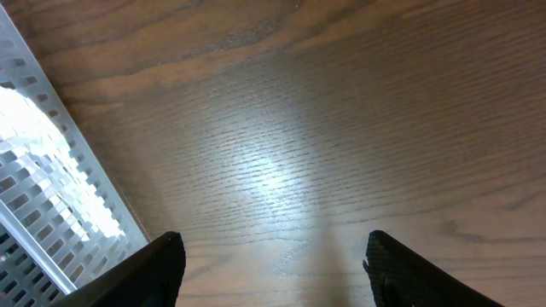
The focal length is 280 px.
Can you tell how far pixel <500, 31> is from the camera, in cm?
17.7
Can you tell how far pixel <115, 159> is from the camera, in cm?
25.2
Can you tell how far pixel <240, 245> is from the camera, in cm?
28.6
